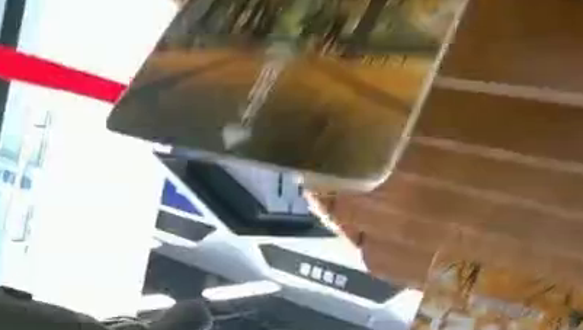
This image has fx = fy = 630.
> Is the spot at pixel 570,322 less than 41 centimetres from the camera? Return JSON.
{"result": true}
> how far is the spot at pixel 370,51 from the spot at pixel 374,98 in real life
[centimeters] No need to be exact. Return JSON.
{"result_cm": 1}
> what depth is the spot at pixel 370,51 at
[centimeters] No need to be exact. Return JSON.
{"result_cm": 10}
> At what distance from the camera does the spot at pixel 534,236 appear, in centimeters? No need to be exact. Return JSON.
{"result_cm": 18}
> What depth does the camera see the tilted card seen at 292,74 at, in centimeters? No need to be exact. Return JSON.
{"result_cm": 10}
